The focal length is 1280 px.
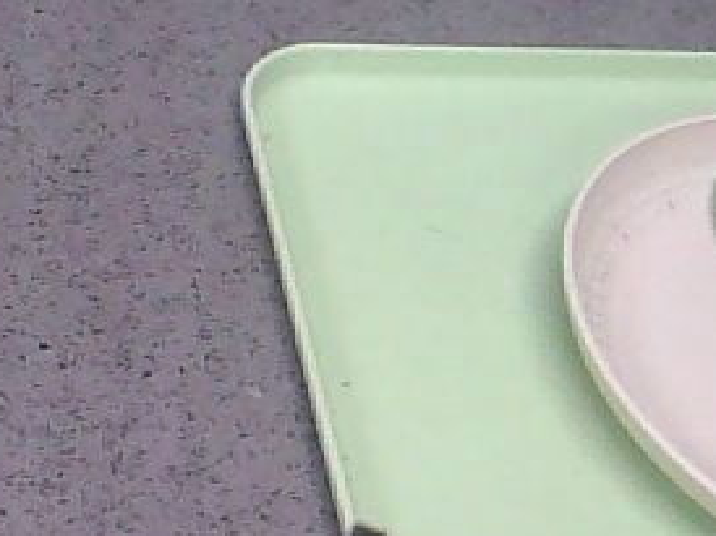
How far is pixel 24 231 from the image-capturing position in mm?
398

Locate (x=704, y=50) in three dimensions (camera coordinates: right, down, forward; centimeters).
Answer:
(14.2, -8.9, 55.0)

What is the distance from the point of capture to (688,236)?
0.452 meters

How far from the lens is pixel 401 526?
0.350 meters

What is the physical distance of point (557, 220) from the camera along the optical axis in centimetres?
45.1

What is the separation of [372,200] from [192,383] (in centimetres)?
10.4

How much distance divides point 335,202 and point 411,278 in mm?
40

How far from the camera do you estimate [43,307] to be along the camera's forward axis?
1.240 feet

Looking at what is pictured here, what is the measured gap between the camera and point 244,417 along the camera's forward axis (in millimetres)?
366

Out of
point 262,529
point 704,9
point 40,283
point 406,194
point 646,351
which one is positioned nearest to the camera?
point 262,529

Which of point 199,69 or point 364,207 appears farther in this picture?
point 199,69

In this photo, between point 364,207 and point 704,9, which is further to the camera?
point 704,9

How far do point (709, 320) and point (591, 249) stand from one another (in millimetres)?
44

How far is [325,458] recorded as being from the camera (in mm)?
352

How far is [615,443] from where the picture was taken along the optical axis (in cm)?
38.8

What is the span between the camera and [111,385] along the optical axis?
1.193 ft

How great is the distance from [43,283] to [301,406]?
3.46 inches

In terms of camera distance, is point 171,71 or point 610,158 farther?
point 171,71

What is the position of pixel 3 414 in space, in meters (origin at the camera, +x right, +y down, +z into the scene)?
(-0.098, 0.041, 0.349)

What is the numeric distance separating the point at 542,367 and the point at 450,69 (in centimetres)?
14.0

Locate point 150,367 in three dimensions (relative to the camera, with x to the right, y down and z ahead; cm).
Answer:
(-6.1, 2.9, 37.1)

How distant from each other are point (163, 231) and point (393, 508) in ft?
0.398

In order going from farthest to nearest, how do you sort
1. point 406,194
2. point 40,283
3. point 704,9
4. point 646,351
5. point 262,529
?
point 704,9, point 406,194, point 646,351, point 40,283, point 262,529
